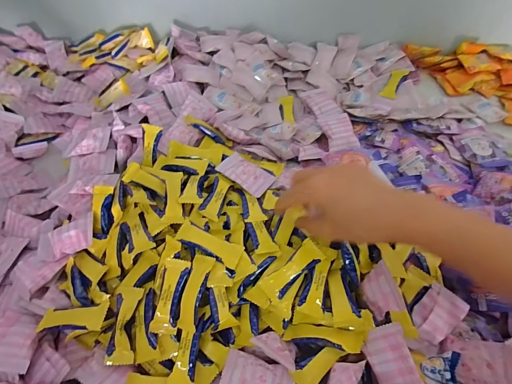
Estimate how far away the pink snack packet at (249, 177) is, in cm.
37.7
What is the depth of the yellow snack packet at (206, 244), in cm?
30.8
